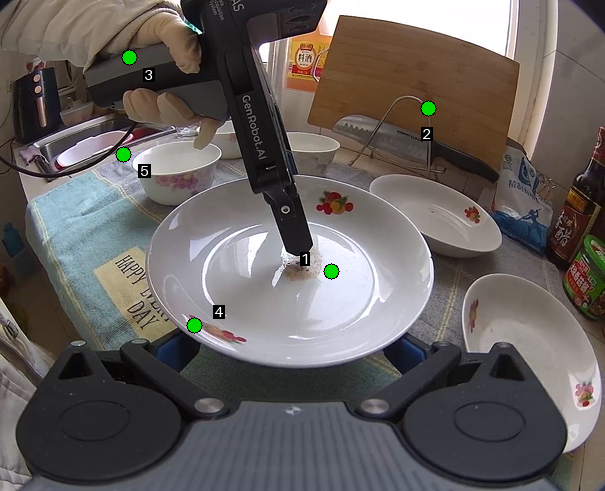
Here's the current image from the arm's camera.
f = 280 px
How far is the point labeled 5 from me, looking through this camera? 48.1 cm.
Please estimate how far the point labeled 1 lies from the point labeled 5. 53.2 cm.
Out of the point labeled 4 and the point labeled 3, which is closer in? The point labeled 4.
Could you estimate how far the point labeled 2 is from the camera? 38.4 cm.
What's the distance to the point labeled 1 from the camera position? 17.4 cm.
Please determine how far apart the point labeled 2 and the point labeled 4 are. 47.5 cm.
